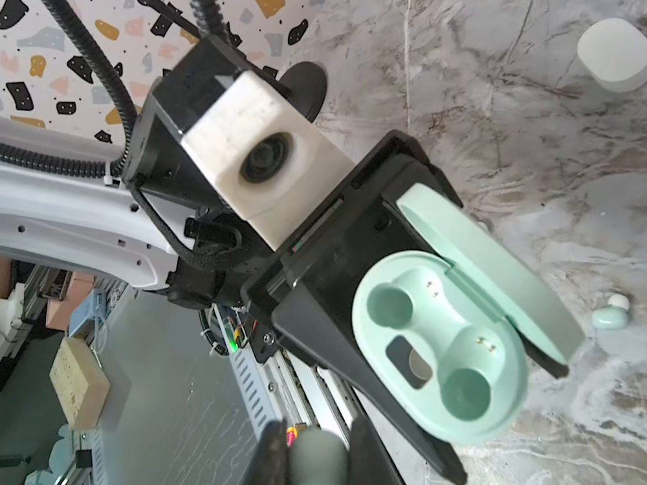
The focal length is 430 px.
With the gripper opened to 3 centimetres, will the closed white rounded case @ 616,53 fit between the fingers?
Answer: no
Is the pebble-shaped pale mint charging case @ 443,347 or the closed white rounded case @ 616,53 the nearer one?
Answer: the pebble-shaped pale mint charging case
